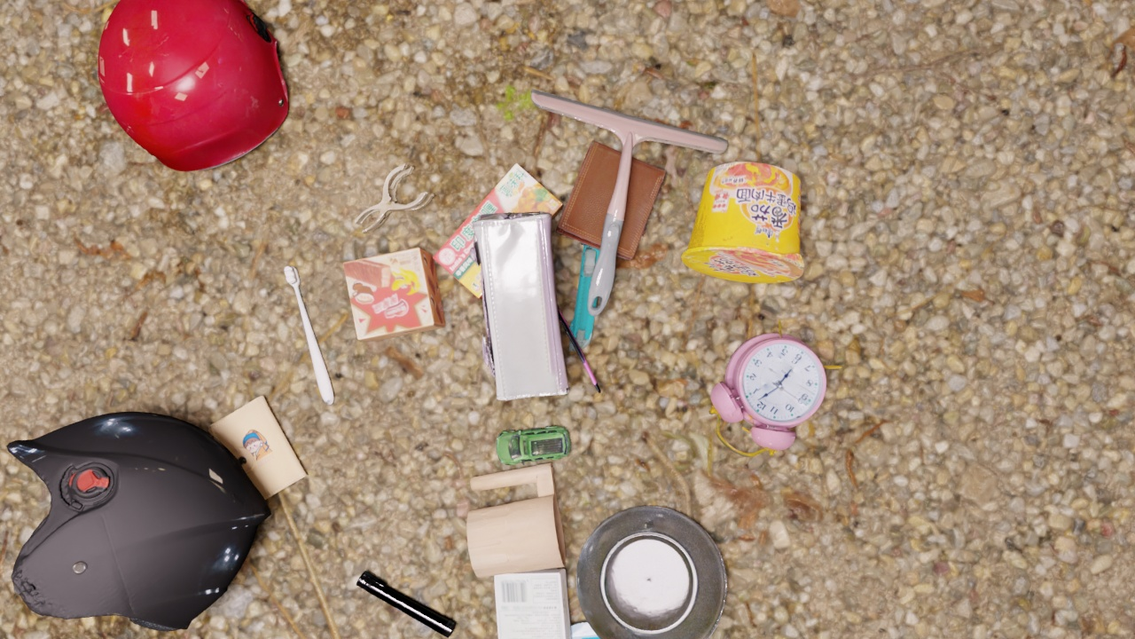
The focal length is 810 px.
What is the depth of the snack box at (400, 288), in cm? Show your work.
Edge pixels: (349, 301), (437, 285)
Actual span ≈ 10.7 cm
Span in the image = √((437 − 349)² + (301 − 285)²) = 89 px
Depth = focal length × actual span / span in the image = 810 × 10.7 / 89 = 97.4 cm
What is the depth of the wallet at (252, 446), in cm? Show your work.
Edge pixels: (234, 410), (281, 490)
Actual span ≈ 11.5 cm
Span in the image = √((281 − 234)² + (490 − 410)²) = 93 px
Depth = focal length × actual span / span in the image = 810 × 11.5 / 93 = 100.2 cm
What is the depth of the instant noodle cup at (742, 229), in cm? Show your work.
Edge pixels: (681, 258), (803, 258)
Actual span ≈ 14.1 cm
Span in the image = 803 − 681 = 122 px
Depth = focal length × actual span / span in the image = 810 × 14.1 / 122 = 93.6 cm
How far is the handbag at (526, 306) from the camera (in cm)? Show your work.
Edge pixels: (509, 213), (528, 398)
Actual span ≈ 21.1 cm
Span in the image = √((528 − 509)² + (398 − 213)²) = 186 px
Depth = focal length × actual span / span in the image = 810 × 21.1 / 186 = 91.9 cm
